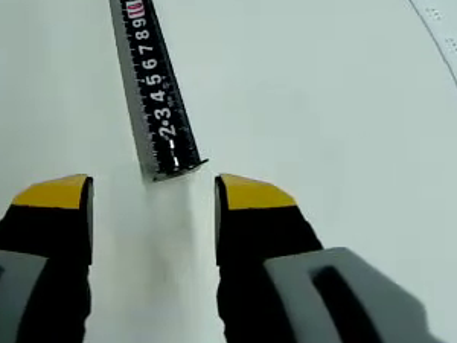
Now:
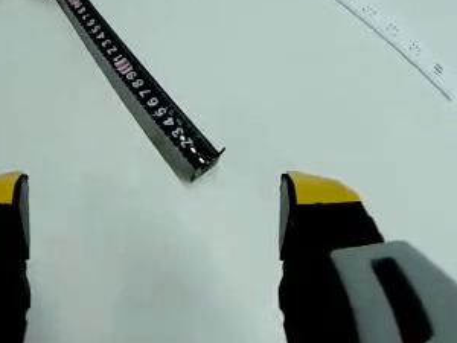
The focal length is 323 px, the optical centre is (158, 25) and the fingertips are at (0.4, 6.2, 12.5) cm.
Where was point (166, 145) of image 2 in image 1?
[141, 125]
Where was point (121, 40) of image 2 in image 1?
out of view
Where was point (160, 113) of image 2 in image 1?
[152, 81]
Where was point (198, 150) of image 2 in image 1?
[177, 146]
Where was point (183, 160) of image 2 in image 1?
[152, 154]
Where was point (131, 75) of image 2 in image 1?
[139, 22]
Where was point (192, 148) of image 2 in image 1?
[171, 141]
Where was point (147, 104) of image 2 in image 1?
[141, 64]
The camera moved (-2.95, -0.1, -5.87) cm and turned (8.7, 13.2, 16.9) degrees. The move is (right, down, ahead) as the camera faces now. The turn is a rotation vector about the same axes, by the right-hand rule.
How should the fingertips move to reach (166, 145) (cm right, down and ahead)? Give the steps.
Match in image 1: (141, 125)
Lens distortion: small
With the camera's turn undone = (141, 125) rotated by (-8.7, -13.2, -16.9) degrees = (103, 198)
Parallax in x = 103 - 166 = -63 px
Pixels from centre = 103 - 158 = -55 px
Depth = (focal length * move right - pixels from centre * move ahead) / parallax = (323 * (-2.95) - (-55) * (-5.87)) / (-63) = (-952.85 - 322.85) / (-63) = -1275.7 / (-63) = 20.2 cm
Right of the camera: about 0.6 cm
Down from the camera: about 7.9 cm
From the fingertips = (right, down, depth) - fingertips = (0.6, 7.9, 20.2) - (0.4, 6.2, 12.5) = (0.2, 1.7, 7.7) cm
Between the fingers? no
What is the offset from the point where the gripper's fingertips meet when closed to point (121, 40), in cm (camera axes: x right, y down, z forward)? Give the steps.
Match in image 1: out of view, so can't triangulate
Estimated depth: about 26.6 cm
Right of the camera = (x - centre x) * depth / focal length = (121 - 158) * 26.6 / 323 = -3.0 cm
Down from the camera = (y - centre y) * depth / focal length = (40 - 25) * 26.6 / 323 = 1.2 cm
From the fingertips = (right, down, depth) - fingertips = (-3.0, 1.2, 26.6) - (0.4, 6.2, 12.5) = (-3.4, -5.0, 14.1) cm
Between the fingers? no
